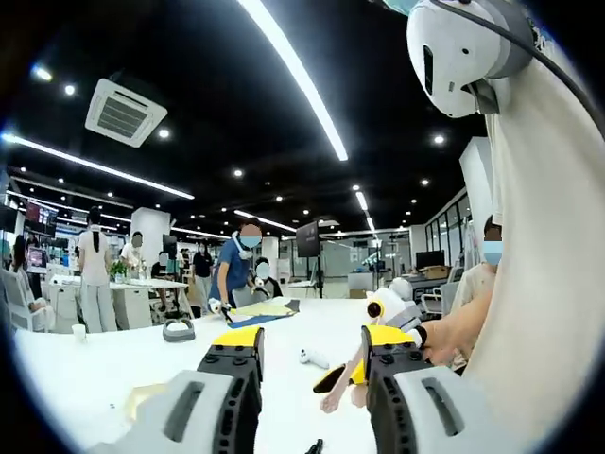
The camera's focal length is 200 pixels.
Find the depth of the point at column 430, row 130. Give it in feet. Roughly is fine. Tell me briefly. Roughly 7 feet.
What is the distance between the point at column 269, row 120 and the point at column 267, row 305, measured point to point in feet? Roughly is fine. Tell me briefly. Roughly 7 feet in a straight line.
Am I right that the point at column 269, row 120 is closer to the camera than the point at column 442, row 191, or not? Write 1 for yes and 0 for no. 1
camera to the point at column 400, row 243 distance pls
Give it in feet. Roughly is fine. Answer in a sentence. The camera is 18 feet from the point at column 400, row 243.
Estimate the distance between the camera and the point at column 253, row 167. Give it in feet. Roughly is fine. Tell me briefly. Maybe 11 feet.
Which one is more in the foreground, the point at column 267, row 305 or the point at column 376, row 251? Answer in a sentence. The point at column 267, row 305 is closer to the camera.
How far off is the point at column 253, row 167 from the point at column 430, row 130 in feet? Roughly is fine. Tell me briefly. Approximately 10 feet.
